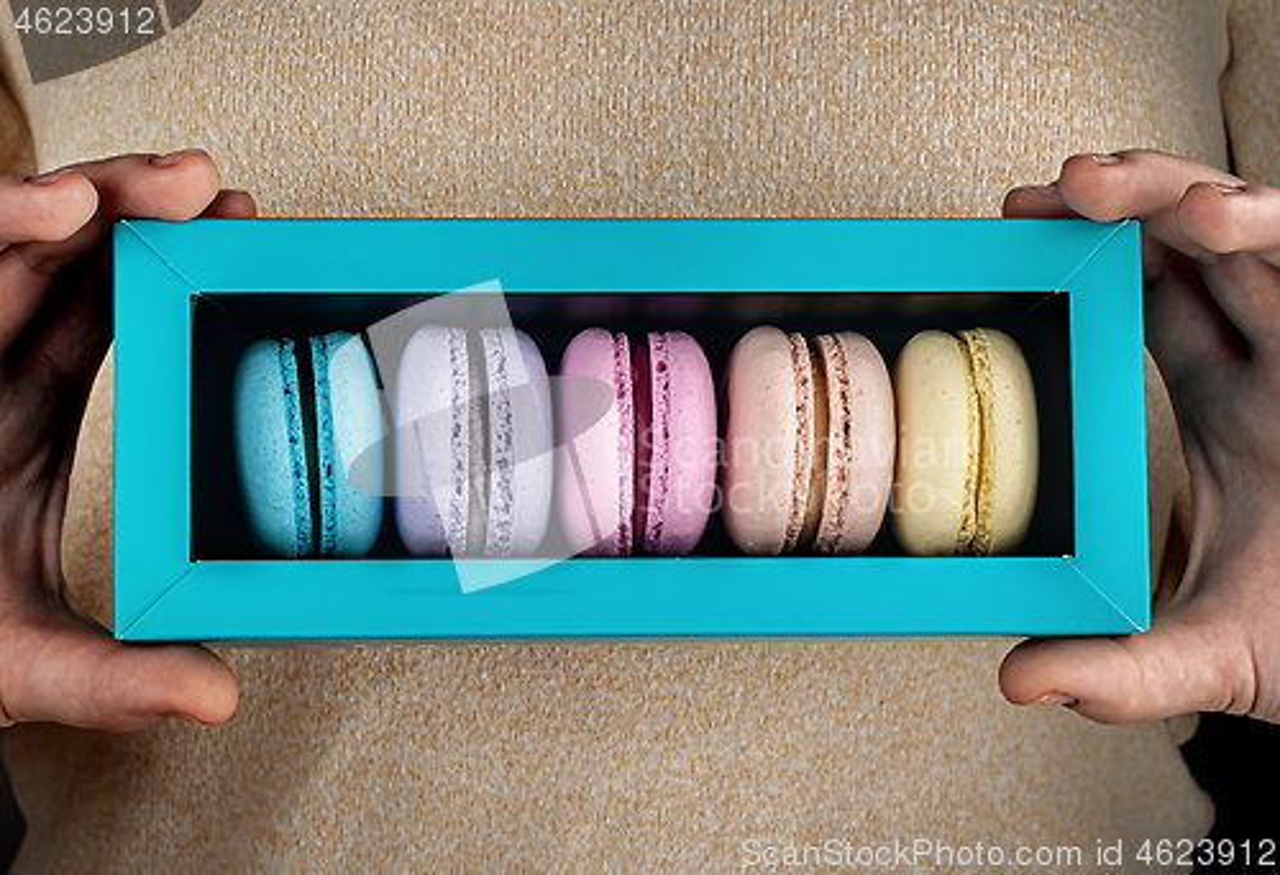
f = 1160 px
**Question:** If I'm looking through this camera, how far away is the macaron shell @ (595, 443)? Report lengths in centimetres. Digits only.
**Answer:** 23.0

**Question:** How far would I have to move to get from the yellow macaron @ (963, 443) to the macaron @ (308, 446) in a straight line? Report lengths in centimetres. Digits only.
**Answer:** 13.4

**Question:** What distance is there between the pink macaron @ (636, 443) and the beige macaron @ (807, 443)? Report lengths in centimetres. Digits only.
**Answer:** 3.5

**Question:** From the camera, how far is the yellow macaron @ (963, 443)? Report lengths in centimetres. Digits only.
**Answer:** 23.4

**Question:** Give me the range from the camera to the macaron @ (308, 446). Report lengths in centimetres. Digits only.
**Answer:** 23.7

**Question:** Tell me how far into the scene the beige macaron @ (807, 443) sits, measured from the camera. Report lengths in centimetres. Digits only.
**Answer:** 23.4

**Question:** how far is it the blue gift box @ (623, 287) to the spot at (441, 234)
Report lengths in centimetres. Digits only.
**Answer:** 3.6

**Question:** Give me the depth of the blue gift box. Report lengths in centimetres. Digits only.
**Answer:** 22.3

